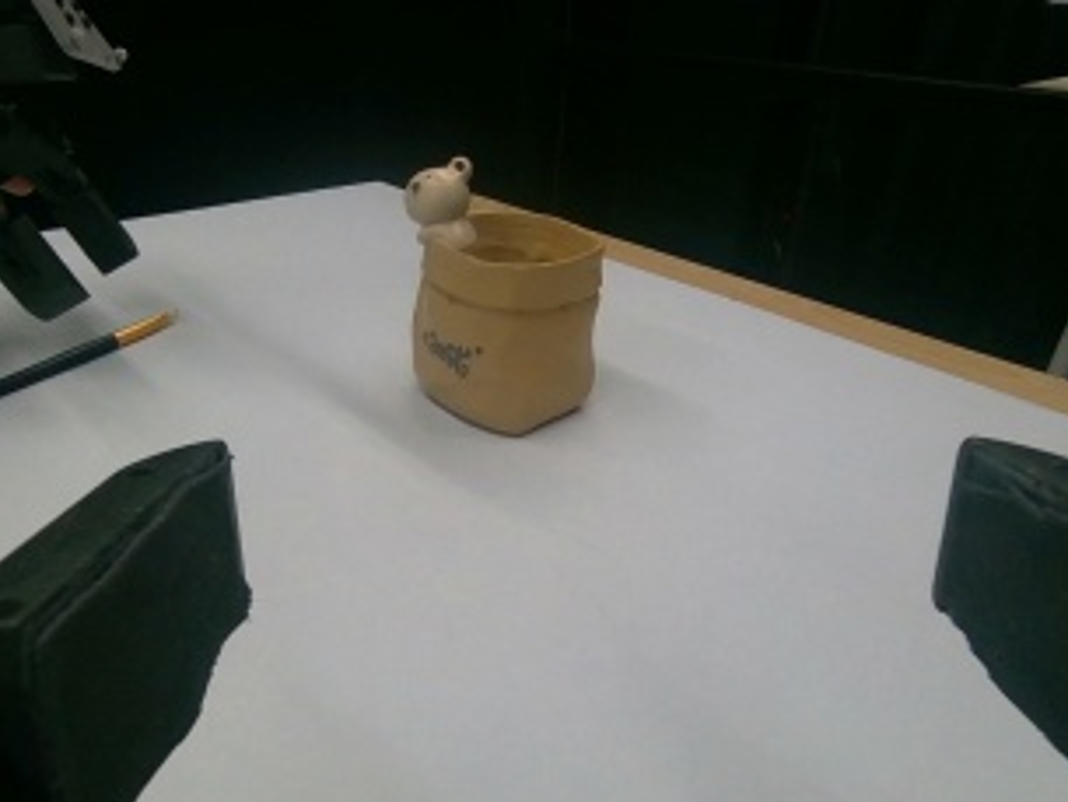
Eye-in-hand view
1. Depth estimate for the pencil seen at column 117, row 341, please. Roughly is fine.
0.39 m.
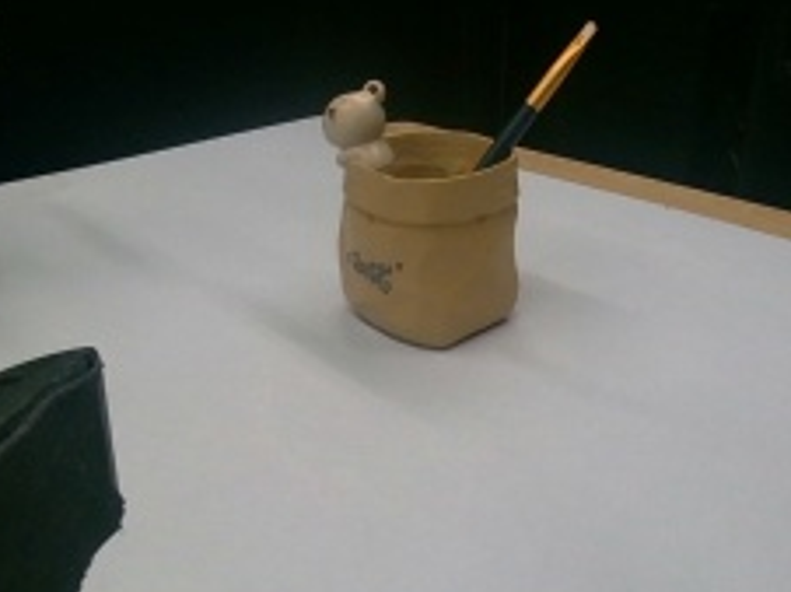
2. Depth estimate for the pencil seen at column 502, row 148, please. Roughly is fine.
0.32 m.
